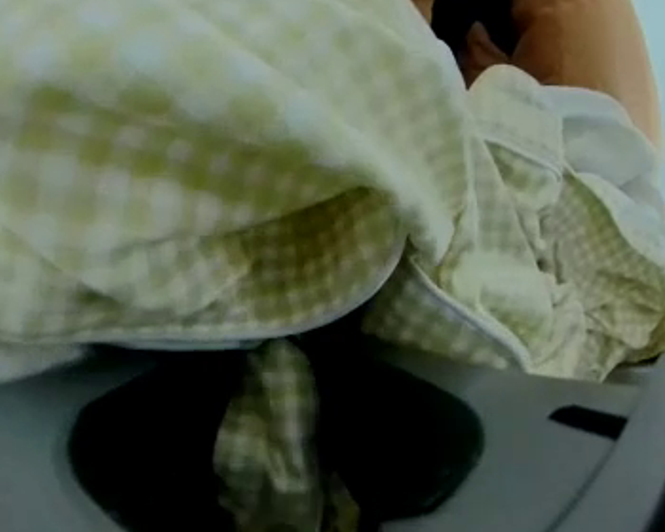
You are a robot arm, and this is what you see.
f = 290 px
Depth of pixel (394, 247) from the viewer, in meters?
Its depth is about 0.084 m.
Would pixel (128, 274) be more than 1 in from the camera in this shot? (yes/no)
yes
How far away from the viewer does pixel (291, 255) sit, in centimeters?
9.1 cm from the camera.
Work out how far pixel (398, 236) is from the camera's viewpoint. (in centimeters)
The depth is 8.3 cm.
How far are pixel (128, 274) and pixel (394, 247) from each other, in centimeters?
I'd say 7.1 cm.
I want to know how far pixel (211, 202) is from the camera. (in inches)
Depth: 2.6 in.
